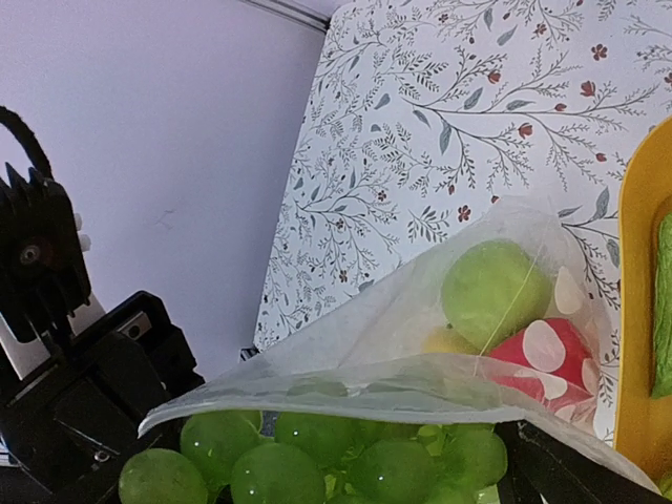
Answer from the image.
Prompt: i need the depth for the point at (565, 62)
Options: 129 millimeters | 253 millimeters
Response: 253 millimeters

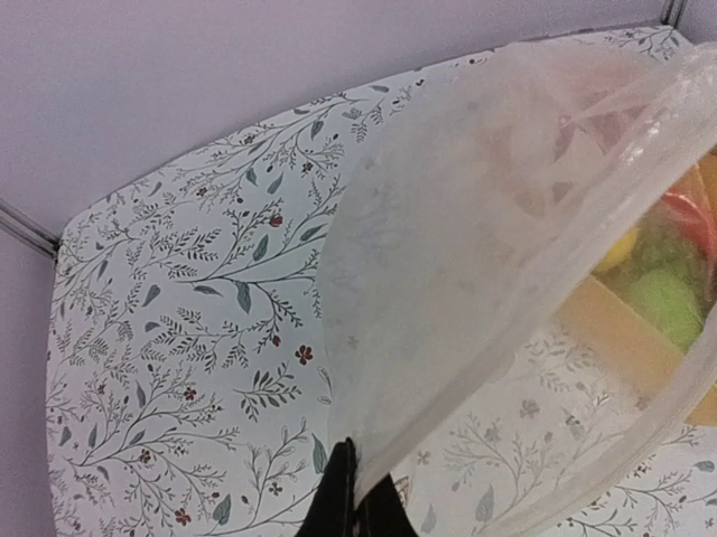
Prompt: i need the depth for the point at (501, 499)
Options: 527 millimeters | 1133 millimeters | 114 millimeters | 245 millimeters
Response: 245 millimeters

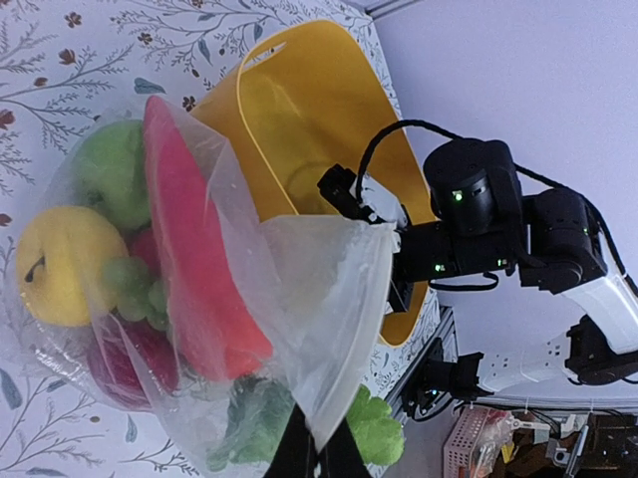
Prompt: i need the depth for the point at (508, 168)
Options: 117 millimeters | 209 millimeters
Response: 209 millimeters

